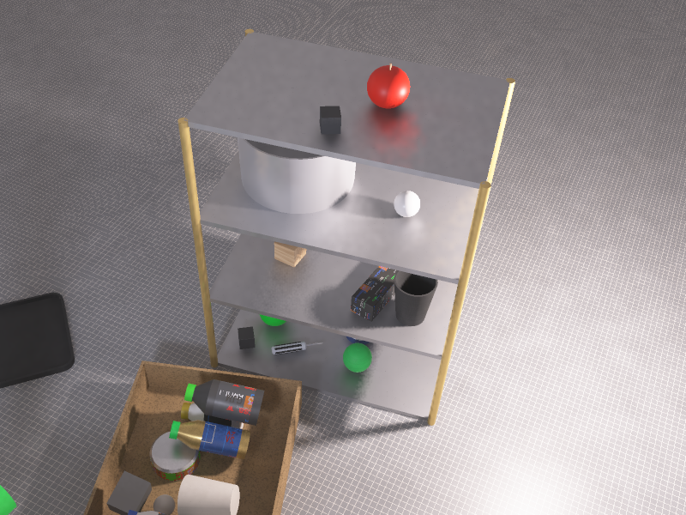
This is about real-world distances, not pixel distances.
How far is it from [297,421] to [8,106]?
127.7 cm

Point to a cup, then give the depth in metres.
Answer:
(411, 304), 1.294 metres

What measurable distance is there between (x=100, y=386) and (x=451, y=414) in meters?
0.672

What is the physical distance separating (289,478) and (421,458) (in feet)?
0.790

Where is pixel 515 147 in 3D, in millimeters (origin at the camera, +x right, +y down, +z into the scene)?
(462, -294, 2053)

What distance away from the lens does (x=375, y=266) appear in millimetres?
1445

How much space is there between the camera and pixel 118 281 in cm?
165.9

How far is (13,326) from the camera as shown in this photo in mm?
1558

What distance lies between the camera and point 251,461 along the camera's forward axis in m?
1.371

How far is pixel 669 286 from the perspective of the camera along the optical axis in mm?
1719

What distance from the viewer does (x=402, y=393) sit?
58.17 inches

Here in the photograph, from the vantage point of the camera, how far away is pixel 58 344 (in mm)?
1532

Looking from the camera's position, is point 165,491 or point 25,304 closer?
point 165,491

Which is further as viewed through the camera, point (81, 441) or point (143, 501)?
point (81, 441)

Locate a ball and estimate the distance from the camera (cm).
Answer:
(164, 505), 123.4 cm

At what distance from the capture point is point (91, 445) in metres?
1.383

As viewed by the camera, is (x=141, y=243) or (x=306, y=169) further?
(x=141, y=243)

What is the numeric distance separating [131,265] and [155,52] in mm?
882

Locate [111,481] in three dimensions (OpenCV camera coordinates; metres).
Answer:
(-0.396, 0.383, 1.313)
